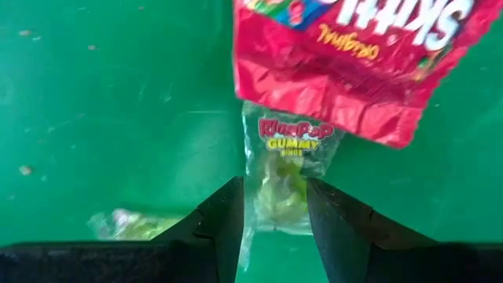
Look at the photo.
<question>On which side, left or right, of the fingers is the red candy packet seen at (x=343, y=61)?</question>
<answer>From what I can see, right.</answer>
